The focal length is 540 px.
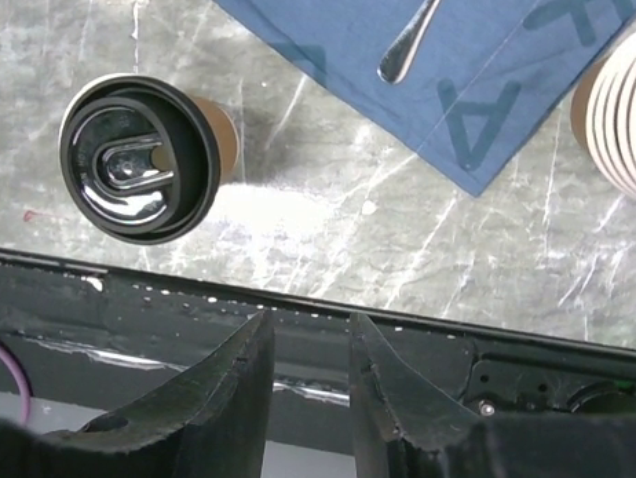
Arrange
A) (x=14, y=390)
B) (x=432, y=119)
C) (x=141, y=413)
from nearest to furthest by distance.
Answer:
(x=141, y=413), (x=432, y=119), (x=14, y=390)

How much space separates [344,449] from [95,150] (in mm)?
287

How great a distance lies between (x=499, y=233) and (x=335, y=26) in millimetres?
171

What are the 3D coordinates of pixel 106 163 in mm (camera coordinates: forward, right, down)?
(284, -110, -39)

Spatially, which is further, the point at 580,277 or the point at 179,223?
the point at 580,277

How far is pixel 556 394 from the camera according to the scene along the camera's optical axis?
0.37 meters

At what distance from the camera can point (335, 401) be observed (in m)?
0.41

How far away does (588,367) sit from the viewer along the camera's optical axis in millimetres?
368

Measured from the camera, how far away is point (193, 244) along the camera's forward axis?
0.41 meters

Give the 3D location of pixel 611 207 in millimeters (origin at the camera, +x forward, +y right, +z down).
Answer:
(343, 189, -20)

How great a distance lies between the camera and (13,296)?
1.475 ft

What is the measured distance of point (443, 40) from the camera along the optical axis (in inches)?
13.22

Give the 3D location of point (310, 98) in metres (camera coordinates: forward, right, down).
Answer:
(0.364, -0.005, -0.093)

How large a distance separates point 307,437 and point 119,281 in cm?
19.3

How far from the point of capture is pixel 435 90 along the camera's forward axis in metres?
0.34

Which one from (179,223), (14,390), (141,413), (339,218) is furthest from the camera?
(14,390)

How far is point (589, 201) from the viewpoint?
345mm

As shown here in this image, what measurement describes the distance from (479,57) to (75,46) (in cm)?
27.7

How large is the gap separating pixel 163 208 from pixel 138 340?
19.4cm

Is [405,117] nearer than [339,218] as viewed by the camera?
Yes

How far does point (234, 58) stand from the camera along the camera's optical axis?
1.207 ft

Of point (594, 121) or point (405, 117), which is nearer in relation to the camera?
point (594, 121)

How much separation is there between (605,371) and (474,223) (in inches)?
5.47
